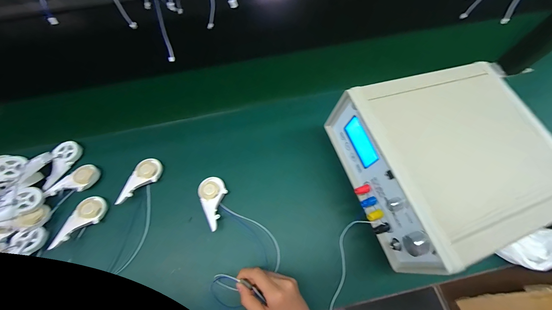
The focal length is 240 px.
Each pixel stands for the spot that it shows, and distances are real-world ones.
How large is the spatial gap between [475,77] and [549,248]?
28.6 centimetres

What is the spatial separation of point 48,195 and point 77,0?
61.1cm

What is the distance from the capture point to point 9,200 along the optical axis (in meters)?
0.39

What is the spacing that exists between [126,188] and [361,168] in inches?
15.89

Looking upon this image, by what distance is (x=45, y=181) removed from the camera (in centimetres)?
43.2

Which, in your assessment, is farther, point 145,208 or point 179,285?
point 145,208

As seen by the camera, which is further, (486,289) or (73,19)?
(73,19)

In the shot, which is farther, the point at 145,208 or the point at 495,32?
the point at 495,32

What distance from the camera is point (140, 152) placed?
0.46m

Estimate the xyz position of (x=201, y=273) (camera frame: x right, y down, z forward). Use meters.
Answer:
(-0.122, 0.194, 0.387)

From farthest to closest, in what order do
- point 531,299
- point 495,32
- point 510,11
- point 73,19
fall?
point 73,19 → point 495,32 → point 531,299 → point 510,11

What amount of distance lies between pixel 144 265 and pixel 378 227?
1.250 feet

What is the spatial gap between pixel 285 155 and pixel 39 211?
451 millimetres

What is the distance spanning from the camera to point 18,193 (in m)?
0.40

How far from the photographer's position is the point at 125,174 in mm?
438

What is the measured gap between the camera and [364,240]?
0.42 m

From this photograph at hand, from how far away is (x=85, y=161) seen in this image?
1.498ft

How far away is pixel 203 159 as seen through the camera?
1.607 feet

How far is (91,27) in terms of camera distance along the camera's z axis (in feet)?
2.87

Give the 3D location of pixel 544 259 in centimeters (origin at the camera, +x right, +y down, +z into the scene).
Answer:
(40.6, 15.7, 35.5)

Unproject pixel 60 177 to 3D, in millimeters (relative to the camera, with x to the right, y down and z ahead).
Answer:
(-403, 42, 441)

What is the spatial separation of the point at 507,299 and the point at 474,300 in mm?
45

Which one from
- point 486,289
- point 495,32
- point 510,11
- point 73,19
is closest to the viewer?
point 510,11
